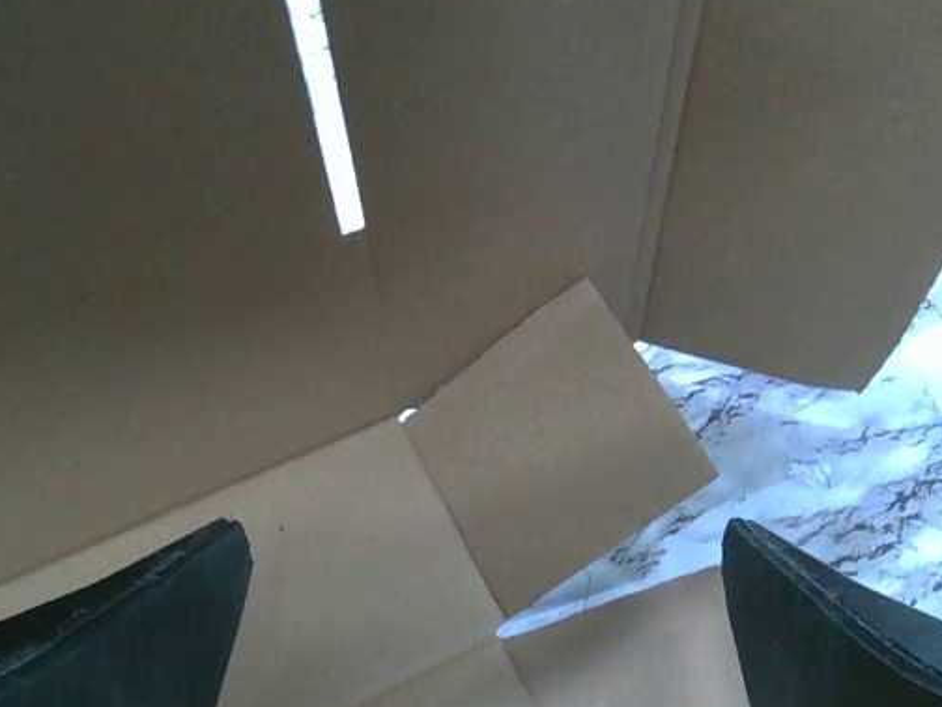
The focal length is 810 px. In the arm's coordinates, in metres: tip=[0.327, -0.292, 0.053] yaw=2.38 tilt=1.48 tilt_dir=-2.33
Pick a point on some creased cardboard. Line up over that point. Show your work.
Creased cardboard: at (339, 593)
Going straight down, the gripper lands at: (480, 618)
Gap right in the picture: about -0.032 m
Gap up in the picture: about 0.006 m
Picture right, in the arm's axes = (cos(yaw), sin(yaw)) = (cos(2.38), sin(2.38)) = (-0.724, 0.690)
Picture up, in the arm's axes = (-sin(yaw), cos(yaw)) = (-0.690, -0.724)
Move = gap right * picture right + gap up * picture up = -0.032 * (-0.724, 0.690) + 0.006 * (-0.690, -0.724) = (0.019, -0.026) m
New position = tip + move = (0.327, -0.292) + (0.019, -0.026) = (0.346, -0.318) m
Length of the move = sqrt(0.019^2 + (-0.026)^2) = 0.032 m
Lined up before the move (within 0.02 m)? 0.032 >= 0.02, so no
